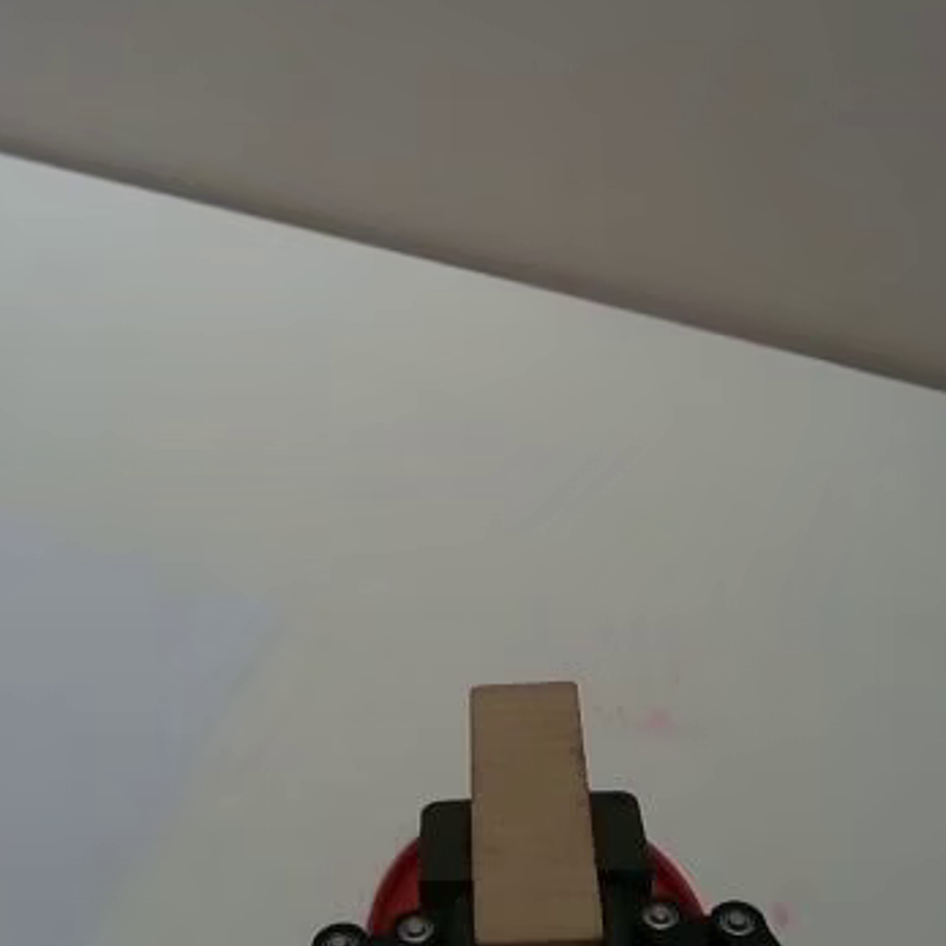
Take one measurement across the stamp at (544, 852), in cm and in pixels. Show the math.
Real size ≈ 1.8 cm
Opposite edges: (473, 857), (592, 849)
Size in pixels = √((592 - 473)² + (857 - 849)²) = 119 px
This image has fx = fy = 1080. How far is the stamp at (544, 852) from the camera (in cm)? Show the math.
Distance = focal length × real size / size in pixels = 1080 × 1.8 / 119 = 16.3 cm
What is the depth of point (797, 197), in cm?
35.7
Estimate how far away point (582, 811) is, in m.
0.163
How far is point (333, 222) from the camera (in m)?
0.413
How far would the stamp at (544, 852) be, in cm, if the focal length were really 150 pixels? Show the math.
Distance = focal length × real size / size in pixels = 150 × 1.8 / 119 = 2.3 cm
